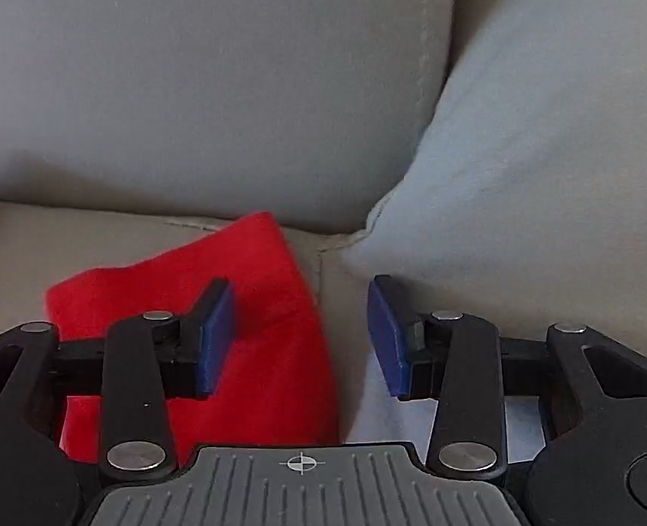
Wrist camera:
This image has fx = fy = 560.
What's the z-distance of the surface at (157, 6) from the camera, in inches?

It's about 6.0 in away.

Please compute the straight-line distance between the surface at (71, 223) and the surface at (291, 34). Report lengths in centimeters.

About 10.8 cm, straight-line.

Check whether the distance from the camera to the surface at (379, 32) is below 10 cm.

nope

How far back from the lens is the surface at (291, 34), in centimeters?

Estimated at 15.7 cm.

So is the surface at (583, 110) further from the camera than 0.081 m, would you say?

yep

